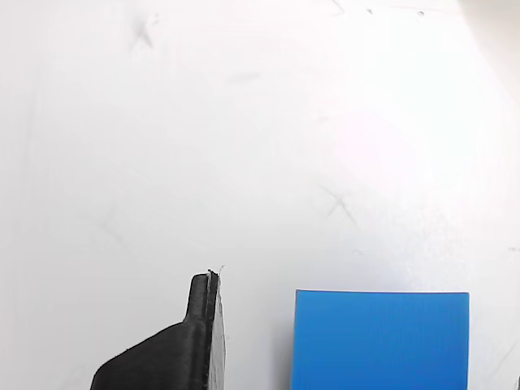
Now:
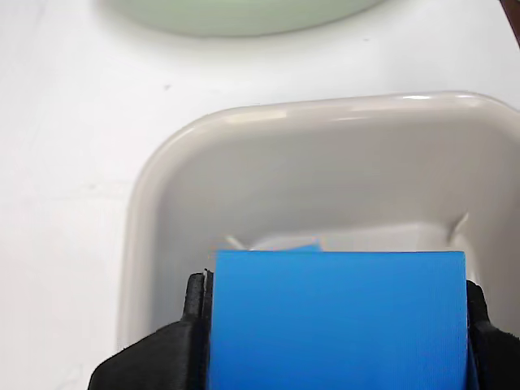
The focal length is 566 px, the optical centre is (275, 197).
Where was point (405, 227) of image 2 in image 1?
out of view
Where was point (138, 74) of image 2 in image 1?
out of view
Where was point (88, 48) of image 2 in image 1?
out of view
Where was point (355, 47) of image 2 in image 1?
out of view
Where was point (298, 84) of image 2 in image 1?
out of view
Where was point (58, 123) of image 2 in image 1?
out of view
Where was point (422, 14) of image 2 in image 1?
out of view
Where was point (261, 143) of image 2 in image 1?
out of view
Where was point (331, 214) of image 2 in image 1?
out of view
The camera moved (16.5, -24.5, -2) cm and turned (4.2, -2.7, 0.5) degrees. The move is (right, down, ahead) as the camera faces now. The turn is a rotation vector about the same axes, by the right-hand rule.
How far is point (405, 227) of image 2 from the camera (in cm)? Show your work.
Match in image 1: out of view, so can't triangulate
Estimated depth ≈ 31.1 cm
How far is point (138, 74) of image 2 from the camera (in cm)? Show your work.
Match in image 1: out of view, so can't triangulate
Estimated depth ≈ 39.0 cm
